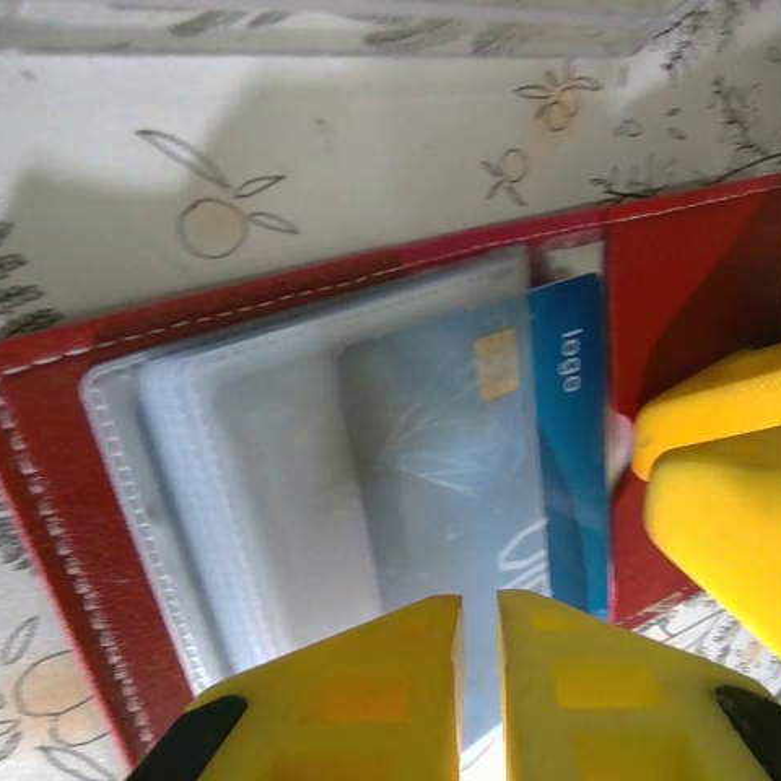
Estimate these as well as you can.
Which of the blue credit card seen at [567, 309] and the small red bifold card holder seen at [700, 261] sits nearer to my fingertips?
blue credit card
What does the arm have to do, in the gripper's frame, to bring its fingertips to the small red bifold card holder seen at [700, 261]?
right 1.9 inches, up 1.5 inches and forward 2.6 inches
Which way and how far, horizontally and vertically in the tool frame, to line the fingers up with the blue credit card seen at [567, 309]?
right 0.6 inches and up 1.4 inches
